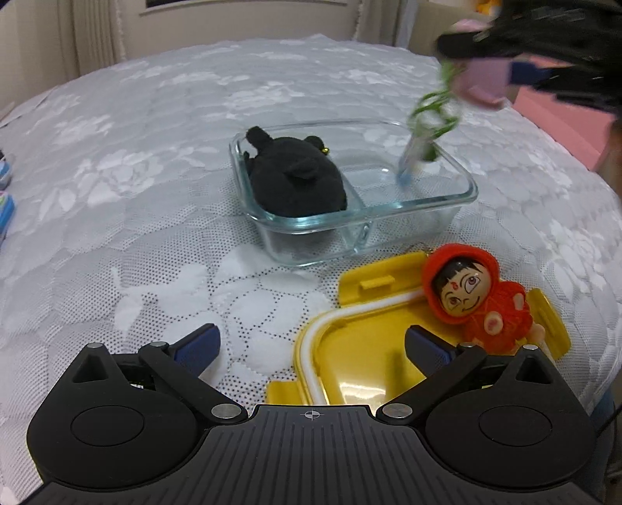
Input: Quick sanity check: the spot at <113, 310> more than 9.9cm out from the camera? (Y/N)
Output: Y
